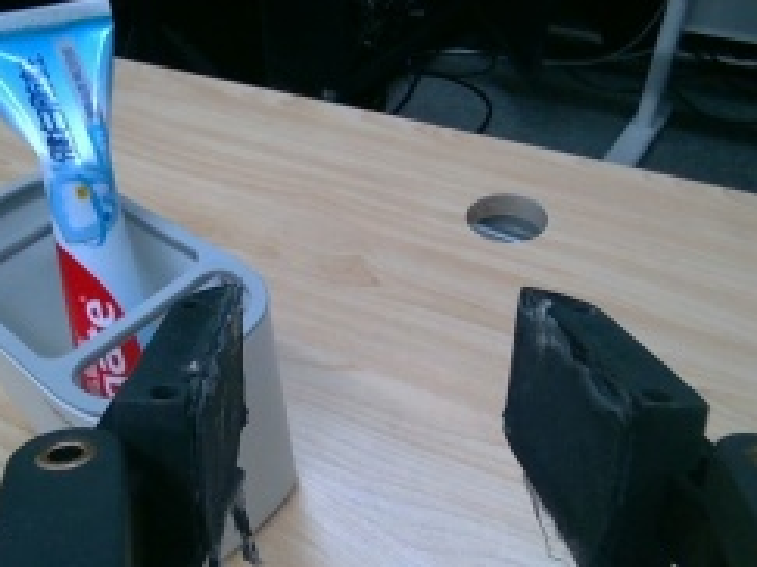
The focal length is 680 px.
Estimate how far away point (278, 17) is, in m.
1.657
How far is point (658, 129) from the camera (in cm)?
160.7
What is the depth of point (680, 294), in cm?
36.5
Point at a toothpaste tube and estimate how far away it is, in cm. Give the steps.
Pixel: (32, 54)
Opposite edges: (20, 11), (139, 282)
Apparent size = √((139 - 20)² + (282 - 11)²) = 296 px
Actual size ≈ 10.3 cm
Distance = focal length × actual size / apparent size = 680 × 10.3 / 296 = 23.7 cm
